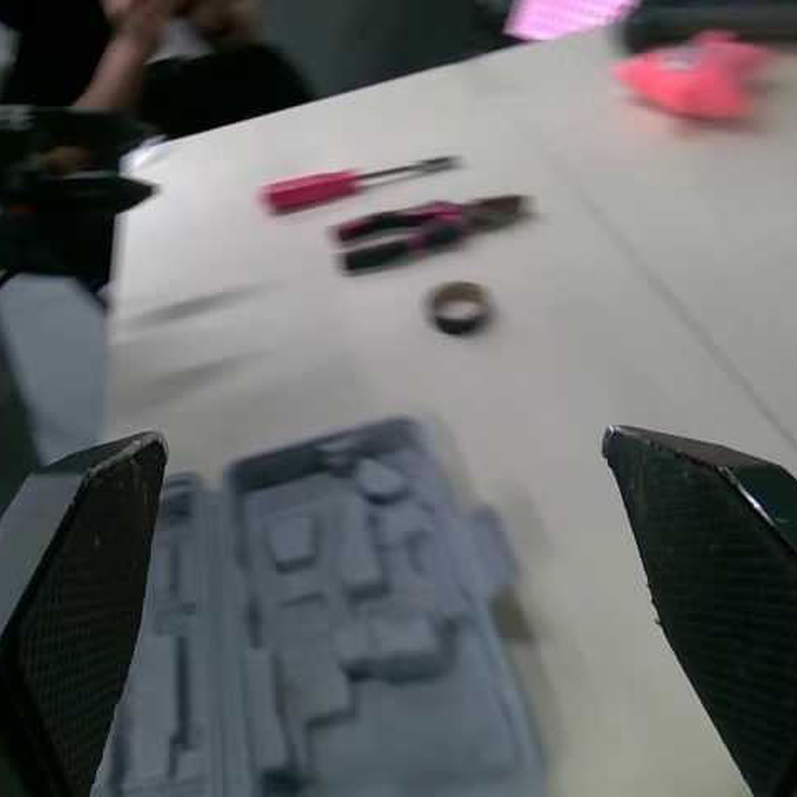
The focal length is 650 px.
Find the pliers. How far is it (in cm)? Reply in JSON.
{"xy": [440, 224], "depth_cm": 50.4}
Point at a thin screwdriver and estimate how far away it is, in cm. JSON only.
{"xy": [293, 195], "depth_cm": 58.3}
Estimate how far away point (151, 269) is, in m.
0.577
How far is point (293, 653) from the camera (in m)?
0.310
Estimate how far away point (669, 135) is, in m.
0.560
